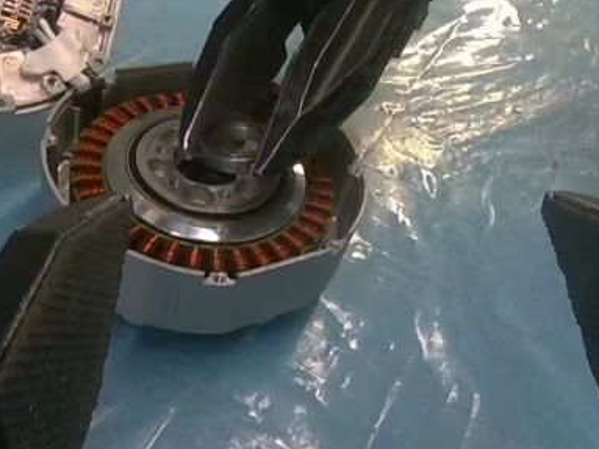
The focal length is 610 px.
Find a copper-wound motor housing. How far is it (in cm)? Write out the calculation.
Position in the image: (230, 254)
Endpoints: (43, 143), (335, 270)
Size in the image = sqrt((335 - 43)^2 + (270 - 143)^2) = 318 px
True size: about 8.8 cm
Distance = focal length * true size / size in the image = 610 * 8.8 / 318 = 16.9 cm
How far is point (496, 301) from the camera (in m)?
0.221
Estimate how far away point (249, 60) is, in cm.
17.8
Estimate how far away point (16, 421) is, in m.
0.062
